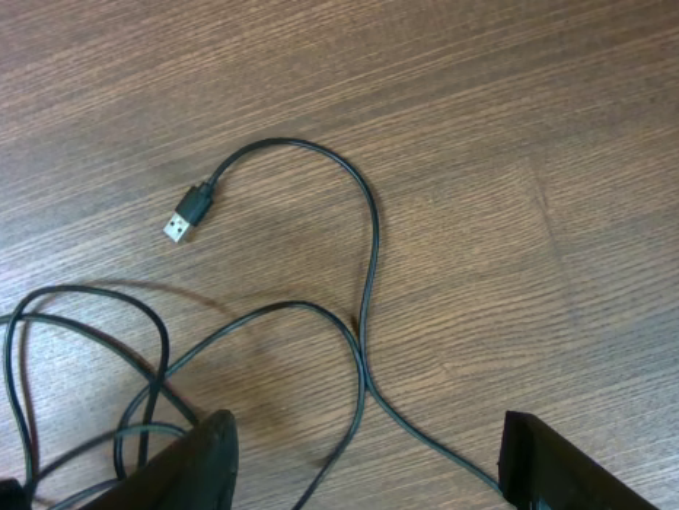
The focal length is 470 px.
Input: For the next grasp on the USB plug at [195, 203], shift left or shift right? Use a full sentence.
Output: To grasp the USB plug at [195, 203], the jaws have to slide left.
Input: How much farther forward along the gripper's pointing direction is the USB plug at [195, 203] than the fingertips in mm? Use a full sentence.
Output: The along-axis distance from the fingertips to the USB plug at [195, 203] works out to 163 millimeters.
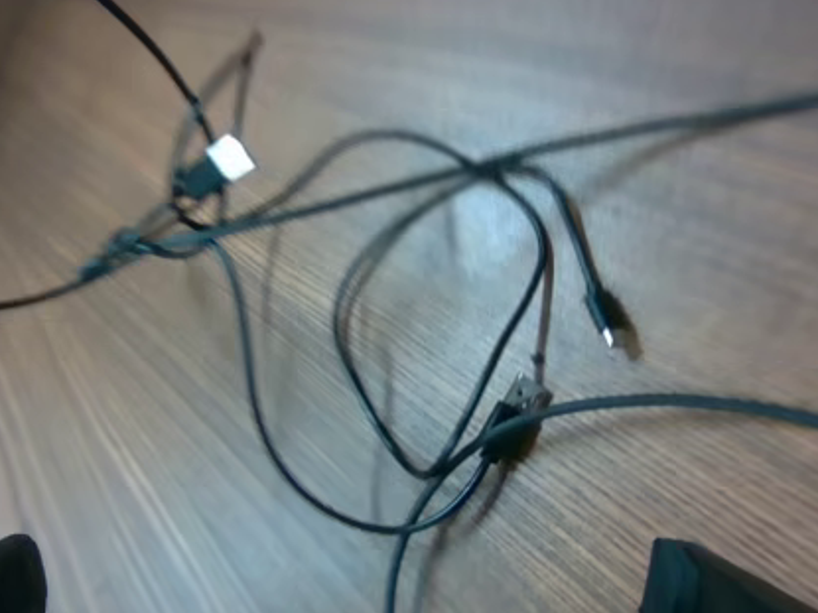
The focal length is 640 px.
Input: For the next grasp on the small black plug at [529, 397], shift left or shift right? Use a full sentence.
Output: To grasp the small black plug at [529, 397], the jaws have to slide right.
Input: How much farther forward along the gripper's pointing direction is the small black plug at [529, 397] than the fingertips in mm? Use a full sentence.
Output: The along-axis distance from the fingertips to the small black plug at [529, 397] works out to 139 millimeters.
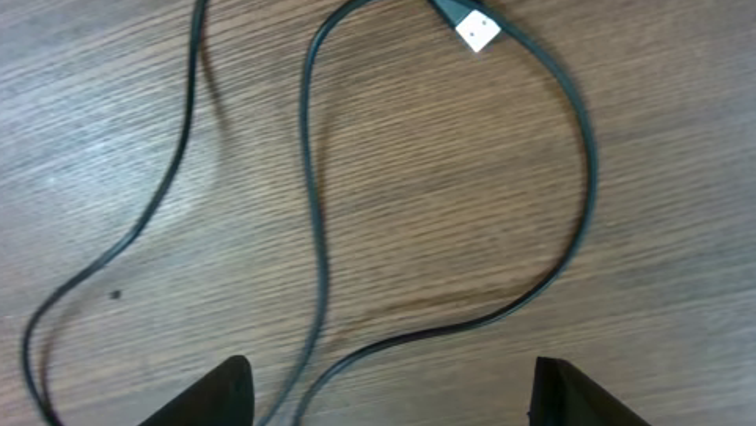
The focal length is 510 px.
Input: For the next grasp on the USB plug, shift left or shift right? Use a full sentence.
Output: To grasp the USB plug, the jaws have to slide right.
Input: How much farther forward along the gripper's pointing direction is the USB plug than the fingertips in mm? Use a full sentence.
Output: The along-axis distance from the fingertips to the USB plug works out to 129 millimeters.
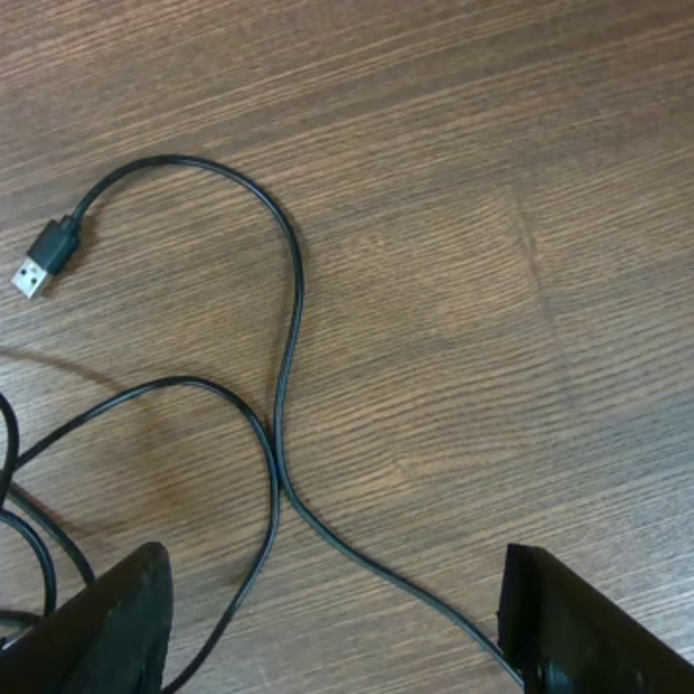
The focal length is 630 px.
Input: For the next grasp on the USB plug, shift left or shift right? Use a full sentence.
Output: To grasp the USB plug, the jaws have to slide left.
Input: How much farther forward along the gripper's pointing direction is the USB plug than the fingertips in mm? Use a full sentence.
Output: The along-axis distance from the fingertips to the USB plug works out to 158 millimeters.
